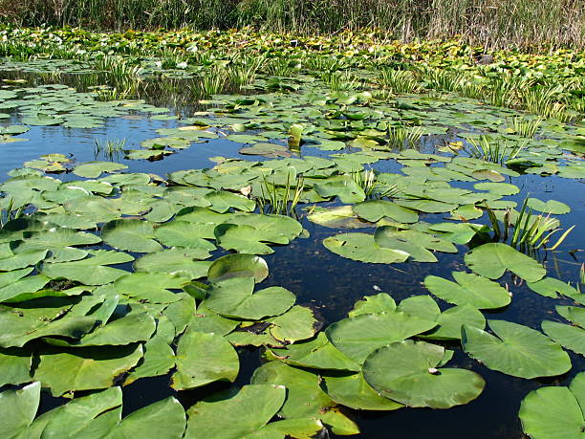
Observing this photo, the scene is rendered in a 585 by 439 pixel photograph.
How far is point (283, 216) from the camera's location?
7.46 ft

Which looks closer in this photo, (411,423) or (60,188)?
(411,423)

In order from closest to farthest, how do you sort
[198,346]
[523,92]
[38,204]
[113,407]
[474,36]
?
[113,407] → [198,346] → [38,204] → [523,92] → [474,36]

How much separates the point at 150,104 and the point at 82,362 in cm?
414

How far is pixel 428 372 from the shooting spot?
1323 mm

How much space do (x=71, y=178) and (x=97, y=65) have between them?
15.9 ft

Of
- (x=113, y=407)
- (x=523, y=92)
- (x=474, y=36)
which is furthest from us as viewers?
(x=474, y=36)

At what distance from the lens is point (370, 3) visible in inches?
445

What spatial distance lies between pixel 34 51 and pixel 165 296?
8394 mm

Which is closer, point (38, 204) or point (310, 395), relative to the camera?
point (310, 395)

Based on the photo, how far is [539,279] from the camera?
6.15ft

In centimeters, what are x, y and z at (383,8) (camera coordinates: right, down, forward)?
(200, -462, 1098)

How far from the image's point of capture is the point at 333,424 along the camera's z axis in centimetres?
118

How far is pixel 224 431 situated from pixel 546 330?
1064mm

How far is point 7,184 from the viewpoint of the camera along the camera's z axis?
2535 mm

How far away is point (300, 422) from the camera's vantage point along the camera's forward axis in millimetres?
1149

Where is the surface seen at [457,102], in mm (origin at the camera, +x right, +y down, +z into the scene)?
(1913, -1353, 5820)

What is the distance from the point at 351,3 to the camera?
11305 millimetres

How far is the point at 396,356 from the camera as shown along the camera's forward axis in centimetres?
137

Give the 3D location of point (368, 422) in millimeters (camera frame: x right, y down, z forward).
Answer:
(185, 494, 1224)

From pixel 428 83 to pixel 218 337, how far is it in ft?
19.5

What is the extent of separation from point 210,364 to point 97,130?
314 centimetres
